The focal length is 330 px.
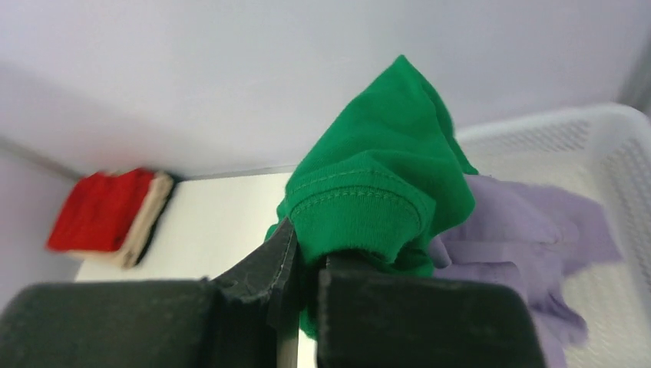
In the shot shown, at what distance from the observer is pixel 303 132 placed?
1.935 ft

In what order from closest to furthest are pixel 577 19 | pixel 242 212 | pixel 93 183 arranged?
pixel 577 19
pixel 242 212
pixel 93 183

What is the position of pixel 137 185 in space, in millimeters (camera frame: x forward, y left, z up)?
(773, 437, -9)

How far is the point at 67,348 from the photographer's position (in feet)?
0.100

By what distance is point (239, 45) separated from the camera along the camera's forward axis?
0.437 metres

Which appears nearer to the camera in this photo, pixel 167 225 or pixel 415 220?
pixel 415 220

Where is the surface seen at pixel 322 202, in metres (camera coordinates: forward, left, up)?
(0.106, 0.000, -0.007)

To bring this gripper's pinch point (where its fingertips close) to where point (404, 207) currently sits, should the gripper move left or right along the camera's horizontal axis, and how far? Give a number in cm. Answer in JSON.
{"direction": "right", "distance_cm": 3.3}

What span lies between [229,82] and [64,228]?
1.975 feet

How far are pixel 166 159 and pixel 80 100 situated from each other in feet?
0.675

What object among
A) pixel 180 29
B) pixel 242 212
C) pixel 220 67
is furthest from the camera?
pixel 242 212

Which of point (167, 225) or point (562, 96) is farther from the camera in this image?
point (167, 225)

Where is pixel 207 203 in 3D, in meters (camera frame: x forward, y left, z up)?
(0.760, 0.264, -0.050)

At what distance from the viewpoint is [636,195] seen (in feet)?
1.333

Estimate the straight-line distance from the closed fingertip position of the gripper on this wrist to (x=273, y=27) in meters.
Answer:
0.333

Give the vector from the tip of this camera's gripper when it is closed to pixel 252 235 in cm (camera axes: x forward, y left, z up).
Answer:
(52.3, 13.7, -9.2)

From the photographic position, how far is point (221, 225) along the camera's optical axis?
716 millimetres

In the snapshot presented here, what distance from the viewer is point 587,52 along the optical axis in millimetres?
381

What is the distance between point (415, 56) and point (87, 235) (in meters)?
0.777

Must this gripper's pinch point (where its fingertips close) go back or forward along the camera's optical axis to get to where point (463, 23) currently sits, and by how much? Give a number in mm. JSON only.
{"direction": "forward", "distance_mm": 219}

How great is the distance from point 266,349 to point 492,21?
1.372 feet

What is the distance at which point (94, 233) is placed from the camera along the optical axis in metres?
0.733

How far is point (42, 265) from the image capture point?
0.831 metres

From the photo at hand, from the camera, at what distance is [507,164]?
51.1 cm

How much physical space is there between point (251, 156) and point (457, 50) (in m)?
0.439

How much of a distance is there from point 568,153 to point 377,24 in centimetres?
34.5

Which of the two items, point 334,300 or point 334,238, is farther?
point 334,238
